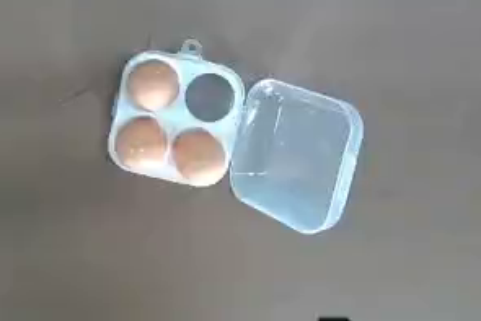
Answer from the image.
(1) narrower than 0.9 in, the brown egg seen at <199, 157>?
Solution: No.
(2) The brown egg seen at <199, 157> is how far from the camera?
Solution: The depth is 0.491 m.
